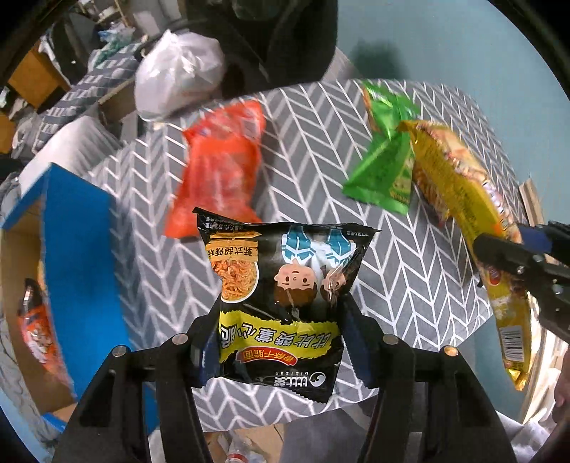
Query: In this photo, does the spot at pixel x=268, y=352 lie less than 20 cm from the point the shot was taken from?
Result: yes
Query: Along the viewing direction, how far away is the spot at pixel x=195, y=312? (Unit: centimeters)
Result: 19.6 cm
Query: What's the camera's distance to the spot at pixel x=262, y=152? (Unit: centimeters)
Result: 22.2 cm
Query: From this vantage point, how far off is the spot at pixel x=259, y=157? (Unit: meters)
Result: 0.202 m
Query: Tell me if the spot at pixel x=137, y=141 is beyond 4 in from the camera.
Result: yes
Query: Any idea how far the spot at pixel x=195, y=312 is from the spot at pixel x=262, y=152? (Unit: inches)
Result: 7.1 in
